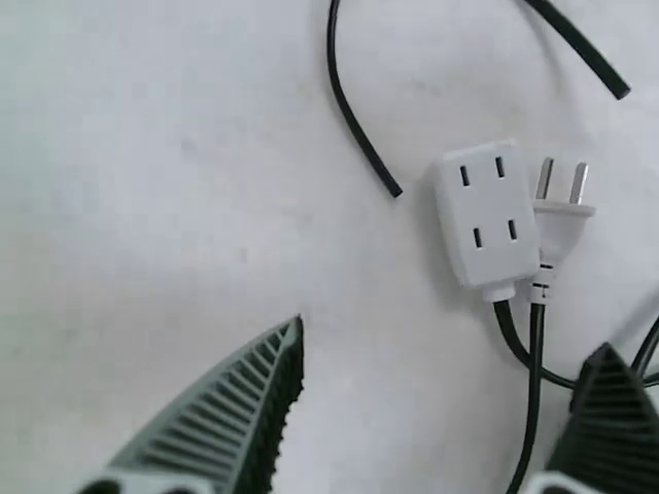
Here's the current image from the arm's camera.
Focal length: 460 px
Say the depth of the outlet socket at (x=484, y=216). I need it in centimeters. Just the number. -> 15.9
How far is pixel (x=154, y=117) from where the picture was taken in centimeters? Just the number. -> 18.5
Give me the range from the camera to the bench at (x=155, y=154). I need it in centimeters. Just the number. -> 18.5
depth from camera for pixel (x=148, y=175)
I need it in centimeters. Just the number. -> 18.6
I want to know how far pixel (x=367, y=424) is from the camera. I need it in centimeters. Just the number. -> 18.6
